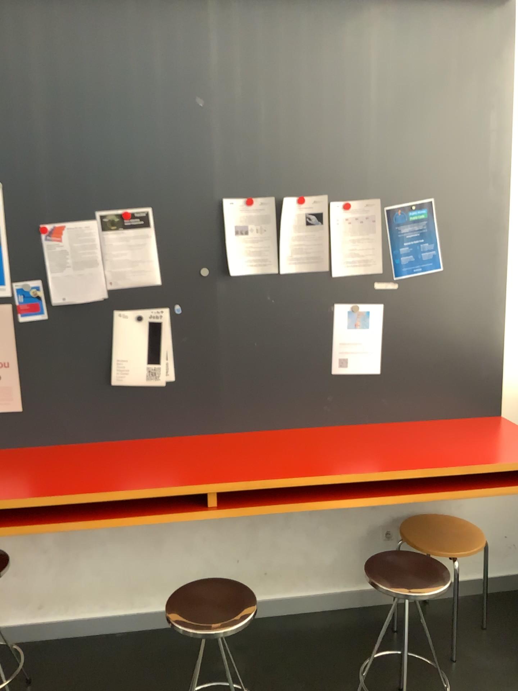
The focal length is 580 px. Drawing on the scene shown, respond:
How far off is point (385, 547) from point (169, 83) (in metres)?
2.17

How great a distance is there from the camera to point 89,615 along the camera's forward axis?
253cm

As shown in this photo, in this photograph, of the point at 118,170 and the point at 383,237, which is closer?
the point at 118,170

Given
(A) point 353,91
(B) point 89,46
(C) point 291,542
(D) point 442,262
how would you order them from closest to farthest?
(B) point 89,46
(A) point 353,91
(D) point 442,262
(C) point 291,542

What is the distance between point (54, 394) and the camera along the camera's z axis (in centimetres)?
230

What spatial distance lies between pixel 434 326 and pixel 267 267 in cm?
77

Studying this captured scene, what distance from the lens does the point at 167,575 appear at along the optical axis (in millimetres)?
2555

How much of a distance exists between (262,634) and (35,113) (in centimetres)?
230

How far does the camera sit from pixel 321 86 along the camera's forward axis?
7.45ft

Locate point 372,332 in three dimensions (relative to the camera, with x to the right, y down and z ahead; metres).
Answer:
(0.48, -0.02, 2.45)

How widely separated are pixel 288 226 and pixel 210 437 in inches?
35.4

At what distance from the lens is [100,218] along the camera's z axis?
2229 millimetres

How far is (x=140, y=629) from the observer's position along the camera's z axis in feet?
8.42

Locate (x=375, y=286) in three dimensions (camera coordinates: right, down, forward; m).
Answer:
(0.49, -0.21, 2.41)

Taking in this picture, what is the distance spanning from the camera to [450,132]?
2.37 m

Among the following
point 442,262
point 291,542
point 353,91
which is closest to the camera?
point 353,91

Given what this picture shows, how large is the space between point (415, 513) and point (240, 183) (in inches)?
65.1

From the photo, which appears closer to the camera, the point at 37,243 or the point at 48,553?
the point at 37,243

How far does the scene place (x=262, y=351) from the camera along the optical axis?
2395 mm

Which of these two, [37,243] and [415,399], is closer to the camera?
[37,243]

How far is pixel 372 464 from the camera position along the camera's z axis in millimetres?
2084

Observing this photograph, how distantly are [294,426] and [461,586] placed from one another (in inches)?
47.1

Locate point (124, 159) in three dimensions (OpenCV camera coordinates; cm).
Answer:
(-51, -68, 221)
